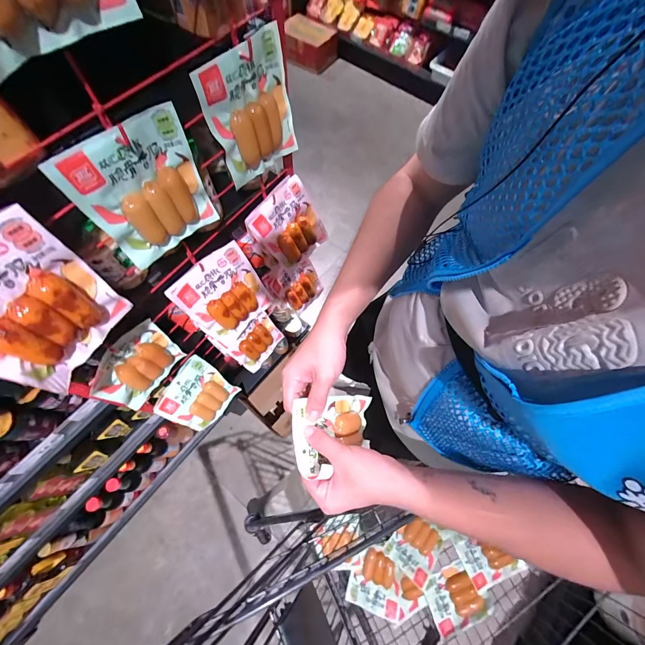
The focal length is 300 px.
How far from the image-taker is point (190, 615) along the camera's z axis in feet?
3.487

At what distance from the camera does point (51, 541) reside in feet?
2.747

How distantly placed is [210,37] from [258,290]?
12.93 inches

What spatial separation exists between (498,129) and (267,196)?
1.252 feet

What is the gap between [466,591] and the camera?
734mm

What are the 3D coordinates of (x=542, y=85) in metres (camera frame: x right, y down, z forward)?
(0.133, -0.144, 0.182)

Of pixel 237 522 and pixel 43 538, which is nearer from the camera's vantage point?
pixel 43 538

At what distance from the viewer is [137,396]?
0.505 meters

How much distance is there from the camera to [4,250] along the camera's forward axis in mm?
244

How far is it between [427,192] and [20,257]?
430 mm

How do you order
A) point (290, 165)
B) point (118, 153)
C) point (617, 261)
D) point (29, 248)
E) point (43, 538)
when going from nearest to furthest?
point (617, 261) < point (29, 248) < point (118, 153) < point (290, 165) < point (43, 538)

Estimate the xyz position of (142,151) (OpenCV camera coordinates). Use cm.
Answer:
(-18.2, -17.3, 30.4)

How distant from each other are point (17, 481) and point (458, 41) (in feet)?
9.222

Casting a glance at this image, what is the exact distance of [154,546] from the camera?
1.148 meters

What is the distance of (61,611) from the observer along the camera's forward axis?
3.420 feet

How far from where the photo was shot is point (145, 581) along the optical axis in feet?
3.629

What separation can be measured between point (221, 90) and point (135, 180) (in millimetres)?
141

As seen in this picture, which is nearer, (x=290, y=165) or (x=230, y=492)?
(x=290, y=165)

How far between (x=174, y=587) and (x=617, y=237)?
154.9cm

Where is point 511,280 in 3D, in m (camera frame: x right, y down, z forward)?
(0.148, -0.033, 0.236)

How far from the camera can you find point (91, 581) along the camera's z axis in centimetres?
107.6

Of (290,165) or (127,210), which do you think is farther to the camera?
(290,165)

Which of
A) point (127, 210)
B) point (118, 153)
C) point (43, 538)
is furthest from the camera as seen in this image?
point (43, 538)
